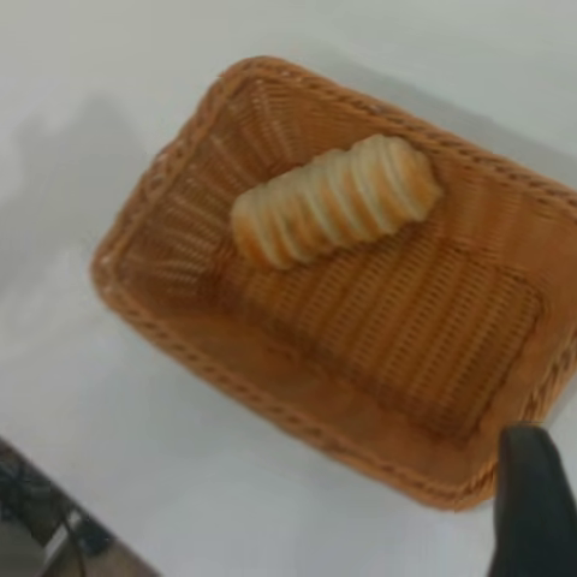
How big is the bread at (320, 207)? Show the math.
Actual span: about 14.0 cm
Edges: (236, 240), (429, 165)
Span in pixels = sqrt((429 - 236)^2 + (240 - 165)^2) = 207 px
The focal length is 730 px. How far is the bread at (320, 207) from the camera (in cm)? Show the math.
Depth = focal length * actual span / span in pixels = 730 * 14.0 / 207 = 49.4 cm
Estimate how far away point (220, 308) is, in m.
0.527
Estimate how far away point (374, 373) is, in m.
0.495
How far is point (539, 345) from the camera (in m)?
0.455
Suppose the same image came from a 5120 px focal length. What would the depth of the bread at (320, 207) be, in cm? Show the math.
Depth = focal length * actual span / span in pixels = 5120 * 14.0 / 207 = 346.3 cm
